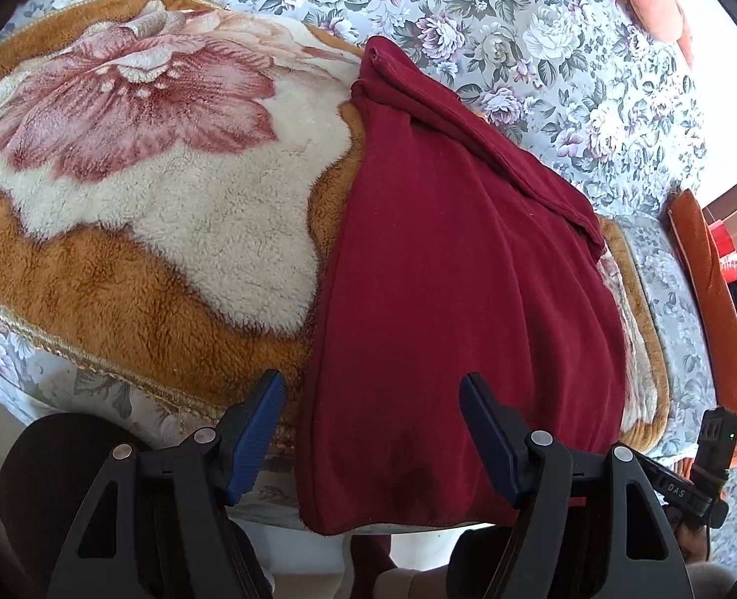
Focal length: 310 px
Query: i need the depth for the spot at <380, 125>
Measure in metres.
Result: 0.210
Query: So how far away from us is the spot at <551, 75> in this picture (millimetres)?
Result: 348
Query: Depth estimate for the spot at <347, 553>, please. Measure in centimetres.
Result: 43.3
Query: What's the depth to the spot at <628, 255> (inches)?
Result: 17.4
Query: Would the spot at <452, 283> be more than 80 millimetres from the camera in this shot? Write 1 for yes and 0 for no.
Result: 1
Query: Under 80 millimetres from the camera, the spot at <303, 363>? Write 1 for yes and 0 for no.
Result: 0
